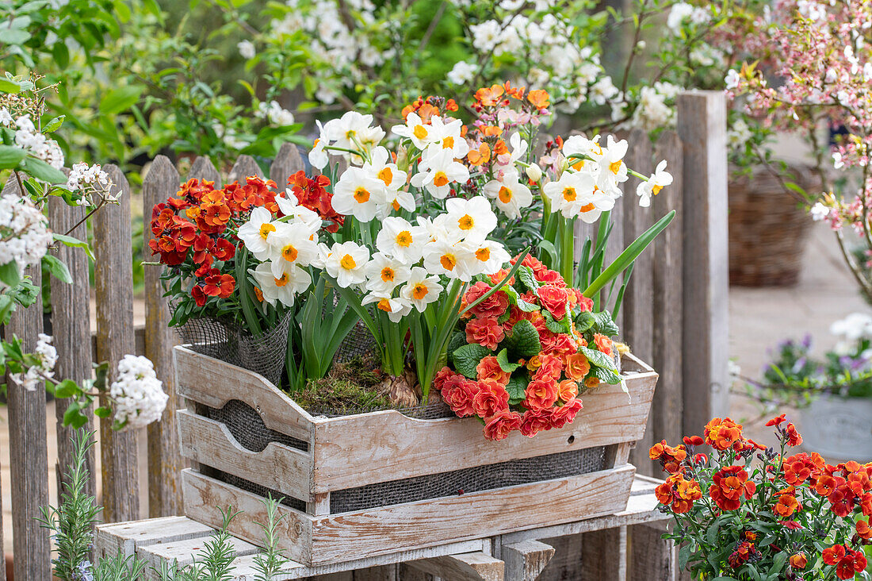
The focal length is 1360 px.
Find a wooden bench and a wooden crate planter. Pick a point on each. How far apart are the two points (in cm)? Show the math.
Wooden bench: at (456, 559), depth ~ 140.5 cm
Wooden crate planter: at (392, 466), depth ~ 134.9 cm
Gap in the image plane ~ 12.2 cm
Depth gap = 140.5 - 134.9 = 5.6 cm
Distance = sqrt(gap in the image plane**2 + depth gap**2) = sqrt(12.2**2 + 5.6**2) = 13.4 cm
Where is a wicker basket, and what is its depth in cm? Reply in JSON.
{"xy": [766, 228], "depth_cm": 452.5}
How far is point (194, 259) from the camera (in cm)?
133.2
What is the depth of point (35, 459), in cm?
168.0
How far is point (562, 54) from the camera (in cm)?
213.2
